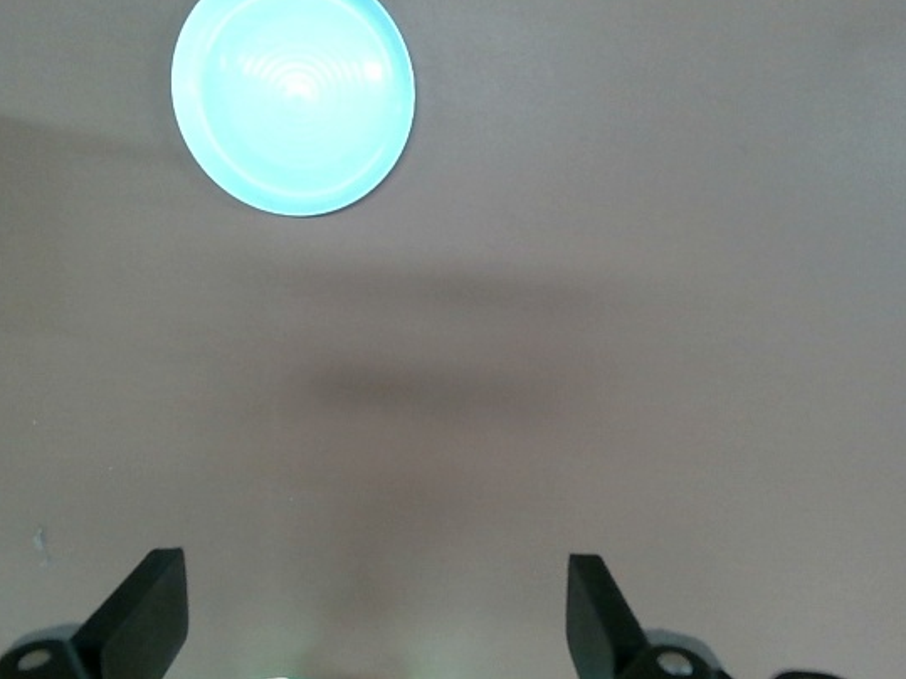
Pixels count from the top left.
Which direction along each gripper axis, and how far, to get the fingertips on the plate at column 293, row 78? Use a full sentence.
To land the fingertips on the plate at column 293, row 78, translate the gripper 8.9 cm left, 21.8 cm up and 36.9 cm forward.
